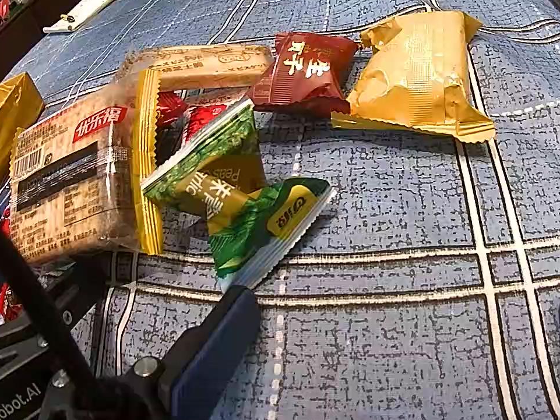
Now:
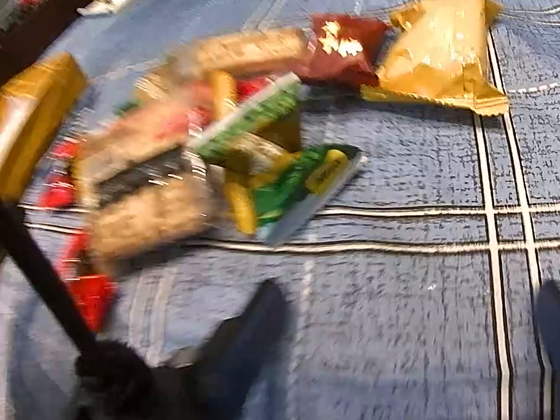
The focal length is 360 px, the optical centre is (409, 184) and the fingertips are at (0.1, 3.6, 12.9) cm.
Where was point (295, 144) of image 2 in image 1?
[258, 180]
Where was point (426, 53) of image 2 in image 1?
[403, 74]
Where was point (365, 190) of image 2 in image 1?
[340, 232]
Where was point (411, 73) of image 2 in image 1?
[386, 96]
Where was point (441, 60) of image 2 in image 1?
[420, 82]
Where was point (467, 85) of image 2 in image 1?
[449, 110]
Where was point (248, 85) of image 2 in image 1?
[203, 111]
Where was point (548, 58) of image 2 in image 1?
[532, 77]
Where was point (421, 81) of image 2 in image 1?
[398, 106]
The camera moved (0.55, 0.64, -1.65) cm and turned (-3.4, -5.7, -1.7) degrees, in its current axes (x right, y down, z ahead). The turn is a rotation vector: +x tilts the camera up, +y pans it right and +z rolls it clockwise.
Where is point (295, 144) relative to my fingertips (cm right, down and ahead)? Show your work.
Match in image 1: (258, 180)
Lens distortion: too large to triangulate
Estimated depth ≈ 14.4 cm
Right of the camera ≈ -4.8 cm
Down from the camera ≈ -1.7 cm
From the fingertips = (right, down, depth) - fingertips = (-4.8, -1.7, 14.4) - (0.1, 3.6, 12.9) = (-4.9, -5.3, 1.5) cm
Would the fingertips close on that exact spot? no
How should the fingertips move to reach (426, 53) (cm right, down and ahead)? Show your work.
Match in image 1: (403, 74)
Lens distortion: too large to triangulate
Estimated depth ≈ 15.6 cm
Right of the camera ≈ 0.8 cm
Down from the camera ≈ -6.0 cm
From the fingertips = (right, down, depth) - fingertips = (0.8, -6.0, 15.6) - (0.1, 3.6, 12.9) = (0.7, -9.6, 2.7) cm
Would the fingertips close on that exact spot? no
